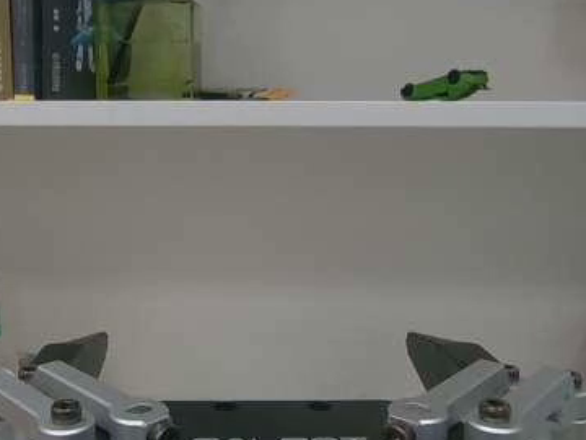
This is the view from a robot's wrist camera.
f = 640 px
Question: Report the depth value at point [570, 188].
Answer: 73.6 cm

Question: Report the depth value at point [77, 316].
Answer: 73.3 cm

Question: Report the depth value at point [471, 30].
Answer: 69.9 cm

Question: Report the depth value at point [381, 281].
Answer: 74.4 cm

Question: Report the depth value at point [458, 170].
Answer: 72.6 cm

Question: Report the depth value at point [484, 61].
Answer: 70.6 cm

